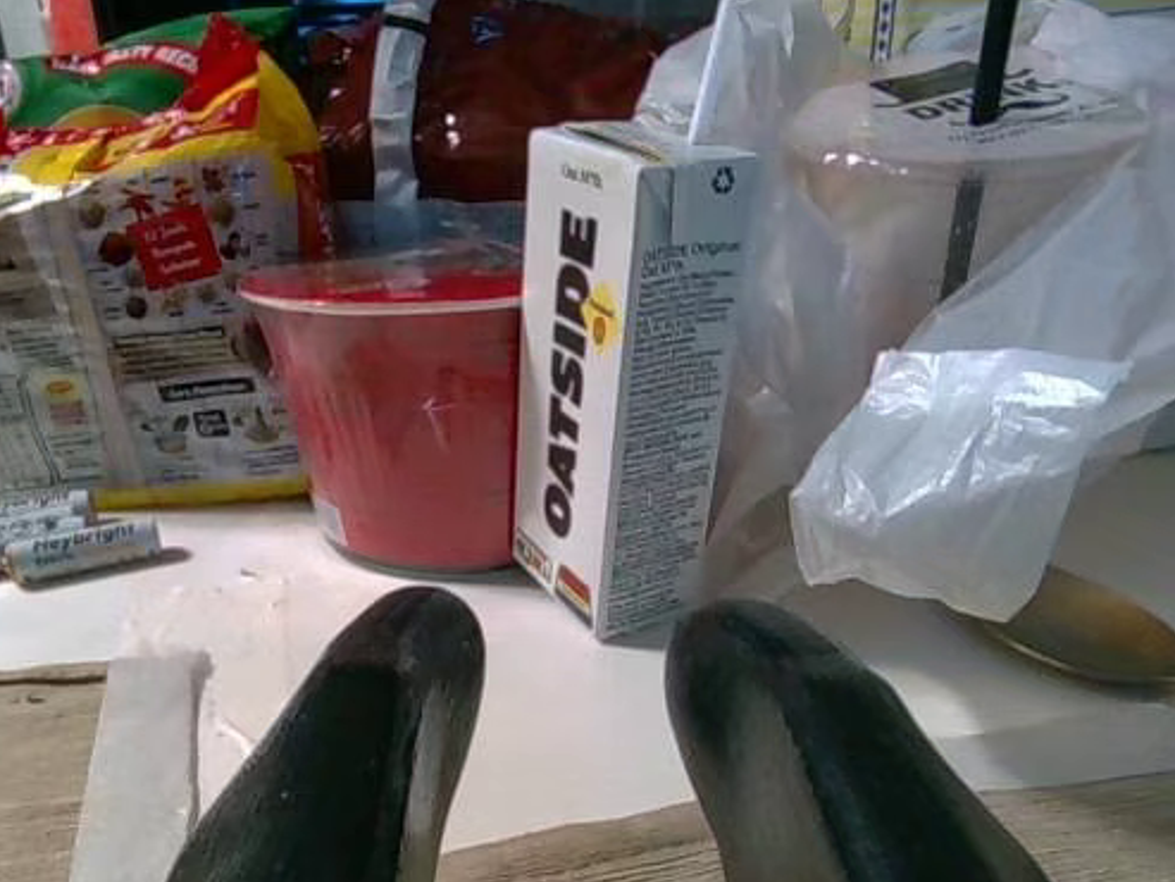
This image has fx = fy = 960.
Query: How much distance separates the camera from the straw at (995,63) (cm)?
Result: about 20.4 cm
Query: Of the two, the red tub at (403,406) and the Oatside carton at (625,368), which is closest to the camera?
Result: the Oatside carton
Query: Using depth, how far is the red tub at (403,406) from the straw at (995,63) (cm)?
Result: about 15.8 cm
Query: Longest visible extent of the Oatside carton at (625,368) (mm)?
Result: about 122 mm
